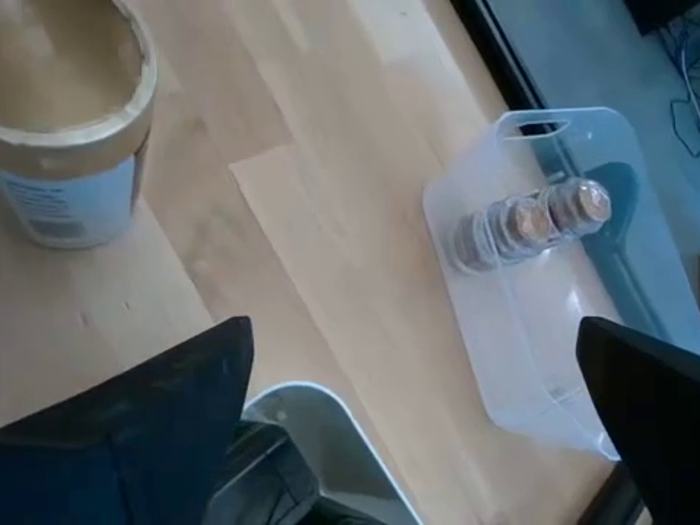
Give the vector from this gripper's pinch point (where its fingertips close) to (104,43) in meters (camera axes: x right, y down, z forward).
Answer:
(-0.084, -0.079, 0.025)

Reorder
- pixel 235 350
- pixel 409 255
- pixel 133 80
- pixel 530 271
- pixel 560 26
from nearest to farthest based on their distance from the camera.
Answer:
1. pixel 235 350
2. pixel 133 80
3. pixel 409 255
4. pixel 530 271
5. pixel 560 26

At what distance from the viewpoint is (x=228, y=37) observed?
0.285 metres

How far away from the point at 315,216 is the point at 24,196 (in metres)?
0.154

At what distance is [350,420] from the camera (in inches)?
6.91

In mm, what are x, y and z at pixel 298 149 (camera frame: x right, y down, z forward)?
(-31, -69, 288)

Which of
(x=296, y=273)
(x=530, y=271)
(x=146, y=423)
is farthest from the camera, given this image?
(x=530, y=271)

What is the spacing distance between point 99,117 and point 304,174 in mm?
159

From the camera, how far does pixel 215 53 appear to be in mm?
278

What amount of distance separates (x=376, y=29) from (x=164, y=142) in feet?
0.590

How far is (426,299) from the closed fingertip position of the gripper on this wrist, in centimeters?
19.9

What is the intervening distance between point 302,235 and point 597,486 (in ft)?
0.913

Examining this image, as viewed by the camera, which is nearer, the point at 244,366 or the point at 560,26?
the point at 244,366

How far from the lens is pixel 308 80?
0.303 meters

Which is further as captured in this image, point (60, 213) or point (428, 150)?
point (428, 150)

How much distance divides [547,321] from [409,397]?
0.446 feet

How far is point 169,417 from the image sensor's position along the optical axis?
0.239 ft

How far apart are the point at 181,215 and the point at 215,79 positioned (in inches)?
3.36

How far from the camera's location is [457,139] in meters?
0.350

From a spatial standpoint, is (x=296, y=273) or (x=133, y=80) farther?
(x=296, y=273)

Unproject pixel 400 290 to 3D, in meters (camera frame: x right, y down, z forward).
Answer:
(0.032, 0.018, 0.296)

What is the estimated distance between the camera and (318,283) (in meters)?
0.273

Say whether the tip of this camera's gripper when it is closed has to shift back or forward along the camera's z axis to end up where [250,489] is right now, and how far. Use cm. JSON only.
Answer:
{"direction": "forward", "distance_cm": 4.5}

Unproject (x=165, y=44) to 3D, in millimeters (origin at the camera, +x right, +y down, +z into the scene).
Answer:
(-102, -121, 266)

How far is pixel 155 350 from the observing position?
8.98 inches

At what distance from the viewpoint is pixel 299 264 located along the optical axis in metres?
0.271

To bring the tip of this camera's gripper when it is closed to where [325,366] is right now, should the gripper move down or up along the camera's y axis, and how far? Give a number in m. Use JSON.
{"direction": "down", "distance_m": 0.040}
